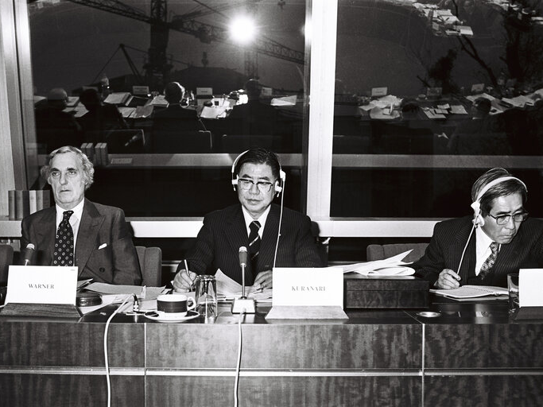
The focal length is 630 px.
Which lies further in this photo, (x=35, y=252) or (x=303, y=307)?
(x=35, y=252)

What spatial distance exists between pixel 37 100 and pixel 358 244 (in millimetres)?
2400

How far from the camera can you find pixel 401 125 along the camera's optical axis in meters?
4.60

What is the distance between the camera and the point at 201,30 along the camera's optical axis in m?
4.69

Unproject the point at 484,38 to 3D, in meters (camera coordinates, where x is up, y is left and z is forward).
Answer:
(1.20, -1.55, 4.61)

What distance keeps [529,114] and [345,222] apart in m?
1.97

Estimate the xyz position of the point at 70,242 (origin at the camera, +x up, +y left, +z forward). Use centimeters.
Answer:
(-19, 95, 299)

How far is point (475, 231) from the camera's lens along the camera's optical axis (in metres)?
2.78

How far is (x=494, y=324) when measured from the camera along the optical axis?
1.89 meters

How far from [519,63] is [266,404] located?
3.69 metres

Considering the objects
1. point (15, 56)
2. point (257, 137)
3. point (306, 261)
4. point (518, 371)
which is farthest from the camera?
point (257, 137)

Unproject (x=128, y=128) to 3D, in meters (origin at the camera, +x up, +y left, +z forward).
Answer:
(0.57, 1.09, 4.85)

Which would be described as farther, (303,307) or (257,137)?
(257,137)

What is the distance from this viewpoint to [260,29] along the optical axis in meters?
4.65

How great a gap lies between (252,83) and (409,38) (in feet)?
3.91

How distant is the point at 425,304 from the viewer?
2.12 metres

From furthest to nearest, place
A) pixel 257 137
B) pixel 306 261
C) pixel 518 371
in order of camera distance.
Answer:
pixel 257 137 → pixel 306 261 → pixel 518 371

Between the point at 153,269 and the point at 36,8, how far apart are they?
2.19 metres

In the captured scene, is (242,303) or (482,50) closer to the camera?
(242,303)

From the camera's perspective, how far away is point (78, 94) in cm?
483

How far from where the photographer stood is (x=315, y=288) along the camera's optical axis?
1.98 meters

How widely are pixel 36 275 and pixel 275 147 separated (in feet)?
9.65

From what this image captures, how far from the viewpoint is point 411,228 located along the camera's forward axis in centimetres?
385
